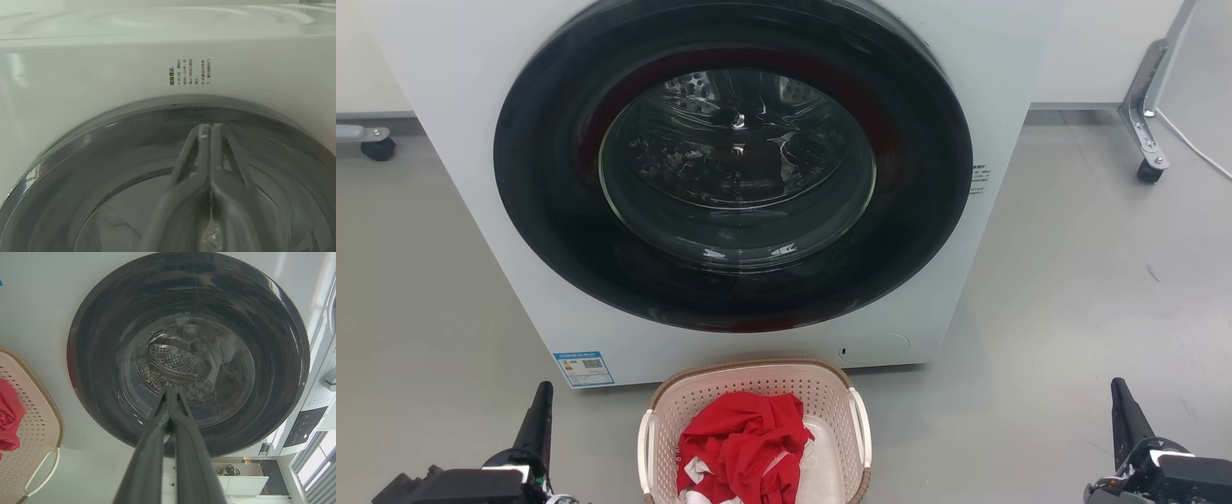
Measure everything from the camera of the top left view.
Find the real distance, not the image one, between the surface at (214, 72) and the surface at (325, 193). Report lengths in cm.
22 centimeters

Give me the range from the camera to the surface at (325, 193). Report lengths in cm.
41 centimeters

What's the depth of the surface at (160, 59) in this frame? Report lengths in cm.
38 centimeters

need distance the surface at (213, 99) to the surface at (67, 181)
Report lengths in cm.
20 centimeters

